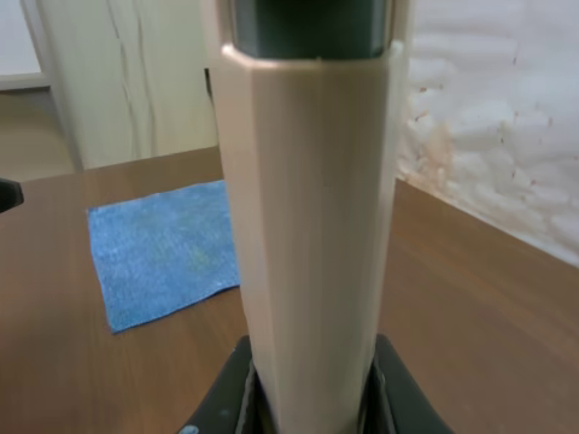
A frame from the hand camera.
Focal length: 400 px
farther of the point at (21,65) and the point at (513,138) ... point at (21,65)
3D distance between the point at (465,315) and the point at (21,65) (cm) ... 140.1
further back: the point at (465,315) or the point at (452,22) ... point at (452,22)
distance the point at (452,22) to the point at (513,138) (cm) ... 18.5
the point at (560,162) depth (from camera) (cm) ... 44.8
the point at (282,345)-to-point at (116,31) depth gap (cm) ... 134.4
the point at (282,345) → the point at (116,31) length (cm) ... 161.5
